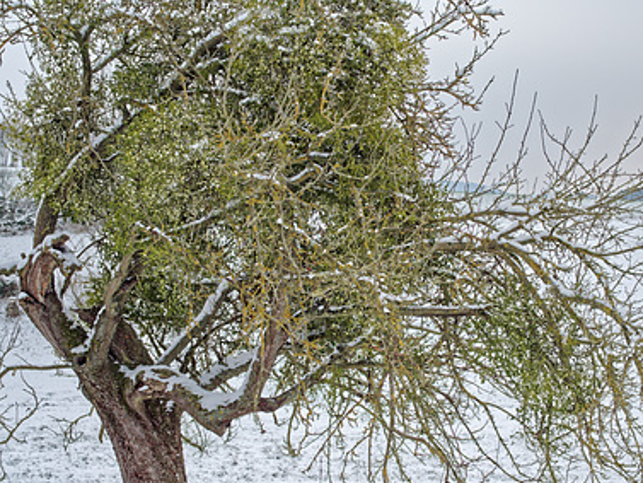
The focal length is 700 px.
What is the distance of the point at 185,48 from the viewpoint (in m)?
5.55

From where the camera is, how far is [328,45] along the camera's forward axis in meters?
4.74

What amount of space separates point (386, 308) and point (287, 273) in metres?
0.70

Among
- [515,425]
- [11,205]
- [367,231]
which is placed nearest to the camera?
[367,231]

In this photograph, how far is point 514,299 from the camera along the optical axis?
200 inches

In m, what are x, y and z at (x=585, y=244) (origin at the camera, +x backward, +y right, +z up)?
(-5.23, 2.02, -0.03)

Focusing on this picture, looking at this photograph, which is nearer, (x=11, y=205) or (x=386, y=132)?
(x=386, y=132)

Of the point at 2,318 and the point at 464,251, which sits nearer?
the point at 464,251

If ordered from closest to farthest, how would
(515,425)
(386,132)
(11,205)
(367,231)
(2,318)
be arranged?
1. (367,231)
2. (386,132)
3. (515,425)
4. (2,318)
5. (11,205)

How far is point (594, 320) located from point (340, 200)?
7.12 ft

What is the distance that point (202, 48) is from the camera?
5.38 meters

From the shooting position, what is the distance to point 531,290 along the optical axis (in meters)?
4.89

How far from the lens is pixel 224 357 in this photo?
638cm

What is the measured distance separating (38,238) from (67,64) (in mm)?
1479

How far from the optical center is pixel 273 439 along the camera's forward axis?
46.9 ft

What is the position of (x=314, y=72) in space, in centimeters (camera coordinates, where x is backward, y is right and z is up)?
(-476, -4, 114)

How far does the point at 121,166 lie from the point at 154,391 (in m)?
1.78

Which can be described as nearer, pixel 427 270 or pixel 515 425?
pixel 427 270

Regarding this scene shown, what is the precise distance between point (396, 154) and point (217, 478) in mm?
9098

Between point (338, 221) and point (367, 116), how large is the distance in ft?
2.52

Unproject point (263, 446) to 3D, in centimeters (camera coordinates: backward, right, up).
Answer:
(-1387, -114, -406)

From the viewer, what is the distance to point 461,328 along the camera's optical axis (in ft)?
18.1

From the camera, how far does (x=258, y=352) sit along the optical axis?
5274 mm
